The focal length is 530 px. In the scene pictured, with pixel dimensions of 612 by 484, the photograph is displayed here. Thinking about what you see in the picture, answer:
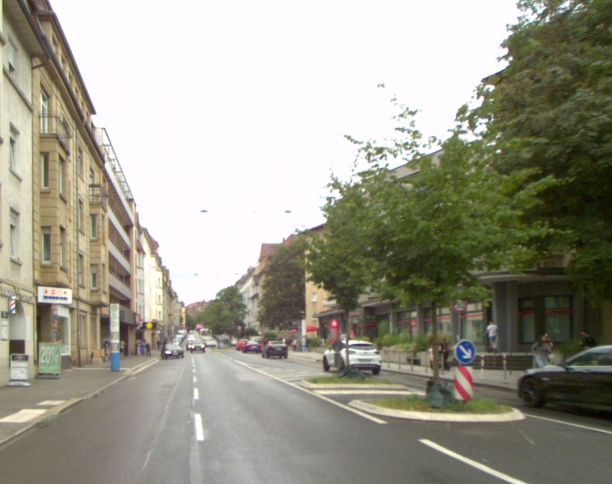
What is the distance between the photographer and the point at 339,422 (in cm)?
995

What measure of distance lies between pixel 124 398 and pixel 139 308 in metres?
44.9

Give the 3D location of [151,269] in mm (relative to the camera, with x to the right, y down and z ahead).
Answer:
(-23023, 3888, 76588)

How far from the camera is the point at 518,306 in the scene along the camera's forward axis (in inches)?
1194

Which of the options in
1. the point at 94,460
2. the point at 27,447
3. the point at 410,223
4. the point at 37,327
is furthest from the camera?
the point at 37,327

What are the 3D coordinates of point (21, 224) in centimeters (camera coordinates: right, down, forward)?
(-1093, -75, 1949)

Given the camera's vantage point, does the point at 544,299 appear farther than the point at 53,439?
Yes

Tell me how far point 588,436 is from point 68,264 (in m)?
21.6

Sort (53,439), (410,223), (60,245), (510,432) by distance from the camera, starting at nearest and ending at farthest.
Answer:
(53,439) < (510,432) < (410,223) < (60,245)

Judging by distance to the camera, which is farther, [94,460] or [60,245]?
[60,245]

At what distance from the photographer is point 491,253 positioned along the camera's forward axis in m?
10.1

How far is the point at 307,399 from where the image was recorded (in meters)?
13.8

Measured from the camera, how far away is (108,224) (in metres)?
39.8

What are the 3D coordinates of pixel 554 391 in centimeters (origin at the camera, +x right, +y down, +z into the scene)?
(504, 316, 1162)

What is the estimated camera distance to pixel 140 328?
5804 cm

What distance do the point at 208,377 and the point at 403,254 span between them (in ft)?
45.3

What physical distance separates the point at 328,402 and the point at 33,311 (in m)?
13.7

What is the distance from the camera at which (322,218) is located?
36.8ft

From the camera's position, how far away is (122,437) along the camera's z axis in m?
8.58

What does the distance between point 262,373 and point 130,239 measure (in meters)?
33.8

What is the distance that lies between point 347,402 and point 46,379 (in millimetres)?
13850

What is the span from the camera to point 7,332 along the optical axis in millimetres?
16896

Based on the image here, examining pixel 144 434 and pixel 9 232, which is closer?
pixel 144 434
